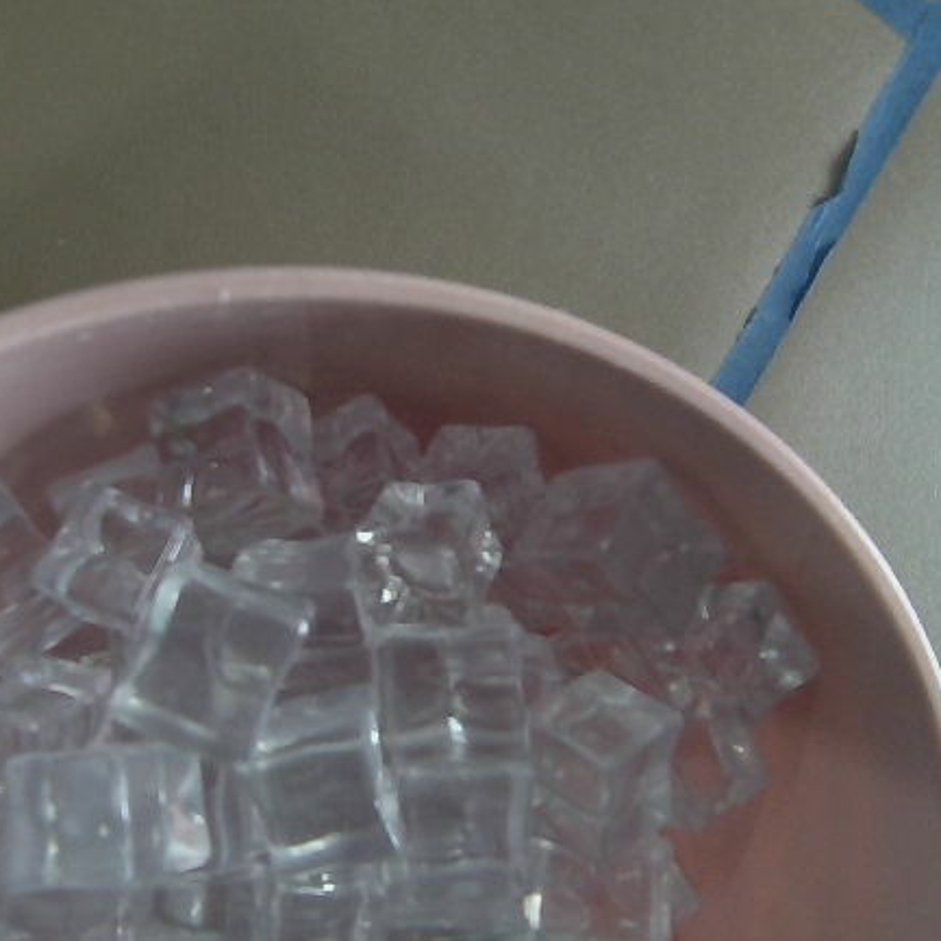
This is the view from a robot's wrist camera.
(1) Okay, and how long is the ice at (98, 818), in inches? A rough figure will do.
Solution: 1 in
(2) What distance separates the pink bowl at (837, 883) from the ice at (98, 818)?
A: 9 in
B: 2 in
C: 3 in
D: 5 in
Solution: D: 5 in
(3) Range to the ice at (98, 818)?
A: 2 in
B: 6 in
C: 9 in
D: 4 in
Solution: B: 6 in
(4) Camera-to-pink bowl range?
A: 3 in
B: 4 in
C: 7 in
Solution: C: 7 in
